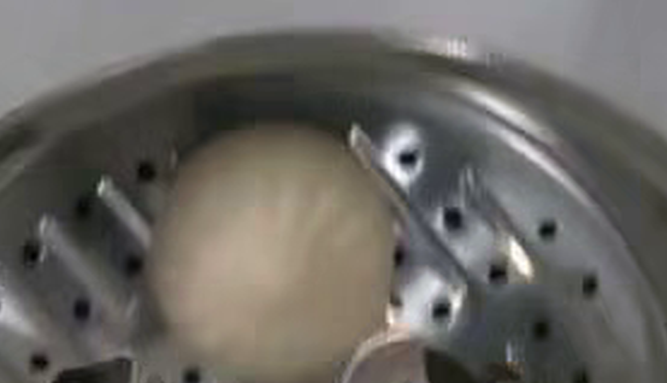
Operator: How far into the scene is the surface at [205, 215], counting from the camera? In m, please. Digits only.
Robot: 0.221
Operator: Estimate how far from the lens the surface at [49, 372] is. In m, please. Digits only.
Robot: 0.253
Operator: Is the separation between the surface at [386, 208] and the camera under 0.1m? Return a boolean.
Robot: false
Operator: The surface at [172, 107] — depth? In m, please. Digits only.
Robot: 0.245
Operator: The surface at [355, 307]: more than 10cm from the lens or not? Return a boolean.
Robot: true
